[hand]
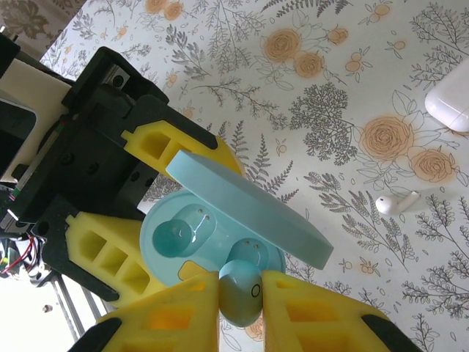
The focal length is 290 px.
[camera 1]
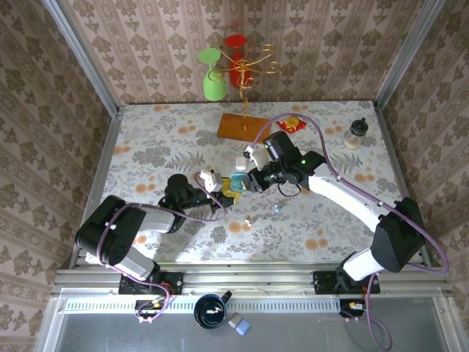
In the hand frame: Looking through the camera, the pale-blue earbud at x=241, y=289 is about 3.4 inches away.
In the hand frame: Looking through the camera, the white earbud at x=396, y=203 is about 8.9 inches away.
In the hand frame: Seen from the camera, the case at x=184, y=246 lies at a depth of 4.4 inches.
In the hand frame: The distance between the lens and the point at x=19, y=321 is 14.6 inches.
